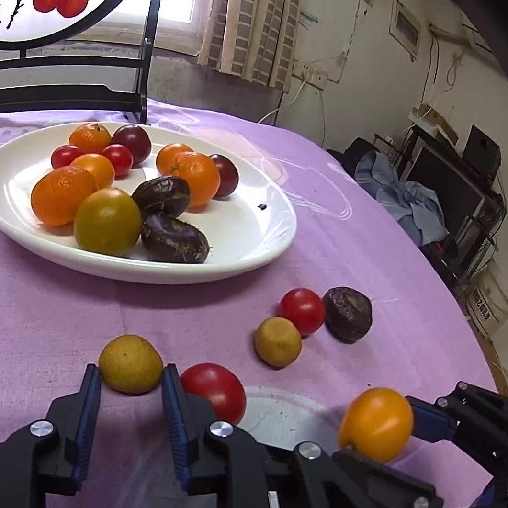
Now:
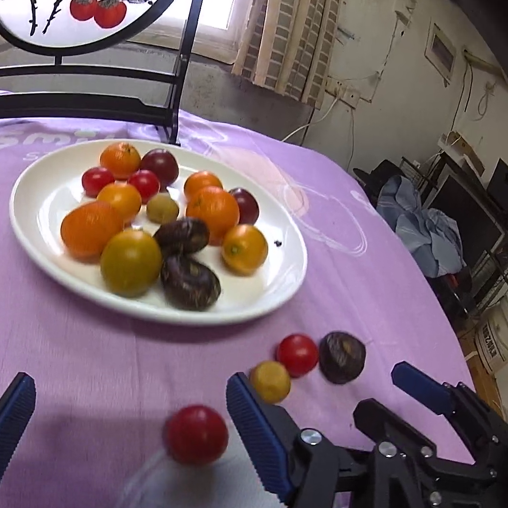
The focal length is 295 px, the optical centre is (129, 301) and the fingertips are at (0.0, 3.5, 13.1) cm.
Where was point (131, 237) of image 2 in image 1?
[107, 195]
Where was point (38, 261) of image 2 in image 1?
[7, 231]
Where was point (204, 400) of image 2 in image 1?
[208, 360]
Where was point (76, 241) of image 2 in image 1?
[47, 204]
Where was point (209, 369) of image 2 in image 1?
[208, 330]
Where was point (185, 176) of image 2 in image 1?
[158, 150]
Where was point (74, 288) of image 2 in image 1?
[47, 254]
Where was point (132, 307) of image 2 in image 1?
[114, 263]
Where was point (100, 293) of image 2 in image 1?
[77, 252]
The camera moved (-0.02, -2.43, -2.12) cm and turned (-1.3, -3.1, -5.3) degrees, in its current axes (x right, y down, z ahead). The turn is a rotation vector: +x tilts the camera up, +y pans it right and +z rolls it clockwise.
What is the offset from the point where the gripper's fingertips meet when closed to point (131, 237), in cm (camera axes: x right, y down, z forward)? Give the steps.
In image 1: (107, 195)
Lens distortion: too large to triangulate
Depth ≈ 17.3 cm
Right of the camera = (x - centre x) × depth / focal length = (131 - 129) × 17.3 / 295 = 0.1 cm
Down from the camera = (y - centre y) × depth / focal length = (237 - 301) × 17.3 / 295 = -3.8 cm
Offset = (right, down, depth) - fingertips = (0.1, -3.8, 17.3) - (0.0, 3.5, 13.1) = (0.1, -7.3, 4.2) cm
Between the fingers? no
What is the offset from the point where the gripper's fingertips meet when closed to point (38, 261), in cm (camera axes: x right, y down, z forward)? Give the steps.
In image 1: (7, 231)
Lens distortion: too large to triangulate
Depth ≈ 16.4 cm
Right of the camera ≈ -5.3 cm
Down from the camera ≈ -2.3 cm
Offset = (right, down, depth) - fingertips = (-5.3, -2.3, 16.4) - (0.0, 3.5, 13.1) = (-5.3, -5.8, 3.3) cm
Between the fingers? no
